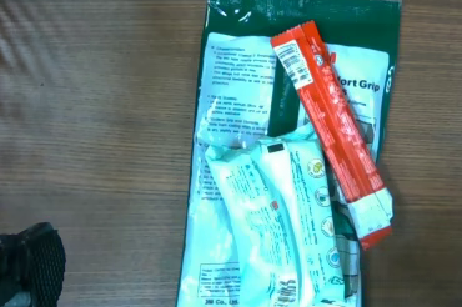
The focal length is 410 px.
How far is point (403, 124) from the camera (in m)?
0.303
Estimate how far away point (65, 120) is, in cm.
28.7
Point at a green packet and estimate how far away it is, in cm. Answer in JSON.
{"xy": [249, 109], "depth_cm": 28.1}
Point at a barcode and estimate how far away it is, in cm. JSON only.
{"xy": [287, 51], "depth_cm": 27.4}
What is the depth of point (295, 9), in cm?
28.9
